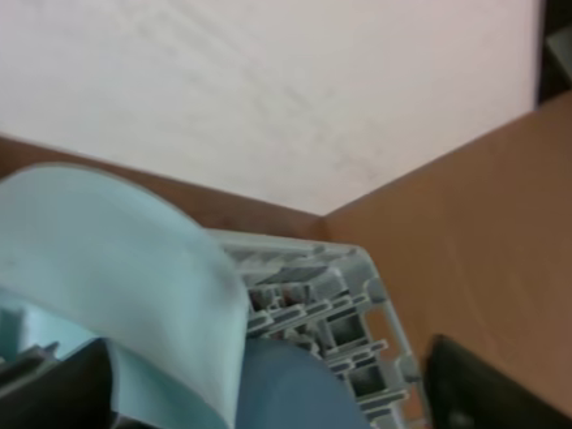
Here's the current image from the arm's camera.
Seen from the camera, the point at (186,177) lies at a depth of 43 centimeters.
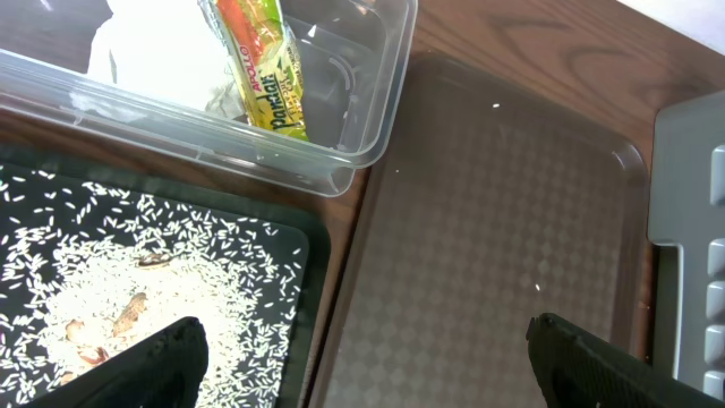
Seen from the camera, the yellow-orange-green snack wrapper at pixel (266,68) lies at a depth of 27 centimeters.
